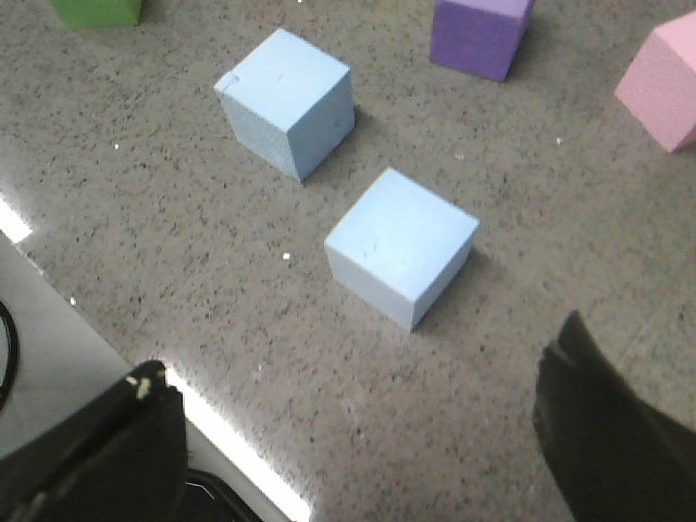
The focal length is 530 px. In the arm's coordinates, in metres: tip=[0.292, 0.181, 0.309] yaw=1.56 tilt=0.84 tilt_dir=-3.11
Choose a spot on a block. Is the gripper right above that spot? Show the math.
Block: pixel (399, 245)
Spot straight below the gripper: (376, 475)
Offset right in the picture ≈ 0.018 m
Offset up in the picture ≈ 0.104 m
Picture right, in the arm's axes = (cos(yaw), sin(yaw)) = (cos(1.56), sin(1.56)) = (0.011, 1.000)
Picture up, in the arm's axes = (-sin(yaw), cos(yaw)) = (-1.000, 0.011)
Move = offset right · picture right + offset up · picture up = 0.018 · (0.011, 1.000) + 0.104 · (-1.000, 0.011) = (-0.104, 0.019) m
Target = tip + move = (0.292, 0.181) + (-0.104, 0.019) = (0.188, 0.200) m
Distance to move = √((-0.104)² + 0.019²) = 0.106 m
Lined up (within 0.02 m)? 0.106 ≥ 0.02, so no
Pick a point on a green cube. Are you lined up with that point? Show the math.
Green cube: pixel (102, 19)
Spot straight below the gripper: (376, 475)
Offset right in the picture ≈ -0.204 m
Offset up in the picture ≈ 0.336 m
Picture right, in the arm's axes = (cos(yaw), sin(yaw)) = (cos(1.56), sin(1.56)) = (0.011, 1.000)
Picture up, in the arm's axes = (-sin(yaw), cos(yaw)) = (-1.000, 0.011)
Move = offset right · picture right + offset up · picture up = -0.204 · (0.011, 1.000) + 0.336 · (-1.000, 0.011) = (-0.338, -0.200) m
Target = tip + move = (0.292, 0.181) + (-0.338, -0.200) = (-0.046, -0.019) m
Distance to move = √((-0.338)² + (-0.200)²) = 0.393 m
Lined up (within 0.02 m)? 0.393 ≥ 0.02, so no
